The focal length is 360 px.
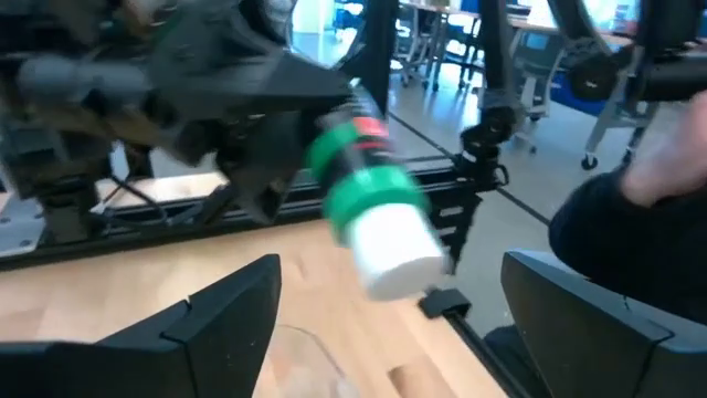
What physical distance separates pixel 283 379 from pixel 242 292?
271mm

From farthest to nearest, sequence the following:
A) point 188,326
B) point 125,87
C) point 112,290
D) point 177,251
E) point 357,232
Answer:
point 177,251 > point 112,290 > point 125,87 > point 357,232 > point 188,326

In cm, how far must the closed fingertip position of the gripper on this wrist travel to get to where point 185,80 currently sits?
11.8

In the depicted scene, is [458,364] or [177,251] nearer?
[458,364]

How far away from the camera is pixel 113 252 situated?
423mm

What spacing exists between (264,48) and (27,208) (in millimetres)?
467

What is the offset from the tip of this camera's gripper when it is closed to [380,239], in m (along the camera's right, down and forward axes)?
(-0.003, -0.009, -0.010)

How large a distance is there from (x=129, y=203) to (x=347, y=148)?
1.518 ft

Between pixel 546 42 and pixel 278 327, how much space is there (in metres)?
3.26

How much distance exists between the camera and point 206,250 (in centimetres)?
44.5

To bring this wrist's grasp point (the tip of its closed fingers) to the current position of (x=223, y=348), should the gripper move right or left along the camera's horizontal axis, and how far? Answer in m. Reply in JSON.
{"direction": "left", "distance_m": 0.037}

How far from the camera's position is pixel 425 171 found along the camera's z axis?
0.64 metres

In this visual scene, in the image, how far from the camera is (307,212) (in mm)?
518

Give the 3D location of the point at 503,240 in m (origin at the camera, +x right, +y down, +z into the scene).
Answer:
(0.806, 0.208, 1.960)

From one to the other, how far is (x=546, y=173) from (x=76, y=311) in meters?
3.04

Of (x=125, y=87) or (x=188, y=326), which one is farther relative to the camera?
(x=125, y=87)

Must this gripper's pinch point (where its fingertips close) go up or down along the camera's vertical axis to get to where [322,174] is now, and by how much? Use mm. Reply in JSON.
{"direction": "up", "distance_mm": 29}

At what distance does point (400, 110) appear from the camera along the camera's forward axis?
368.0 cm

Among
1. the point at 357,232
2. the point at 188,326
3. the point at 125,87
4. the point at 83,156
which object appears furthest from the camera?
the point at 83,156

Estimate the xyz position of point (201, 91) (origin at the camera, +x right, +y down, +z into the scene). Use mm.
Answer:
(-65, -46, 149)

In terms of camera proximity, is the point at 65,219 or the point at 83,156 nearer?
the point at 83,156

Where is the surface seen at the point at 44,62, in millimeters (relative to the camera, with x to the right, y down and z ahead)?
(-173, -78, 197)

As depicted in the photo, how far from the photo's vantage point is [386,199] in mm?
106

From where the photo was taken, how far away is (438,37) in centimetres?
440.7

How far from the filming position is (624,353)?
6.3cm

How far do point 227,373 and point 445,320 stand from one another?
34.8cm

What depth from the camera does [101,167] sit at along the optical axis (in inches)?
15.89
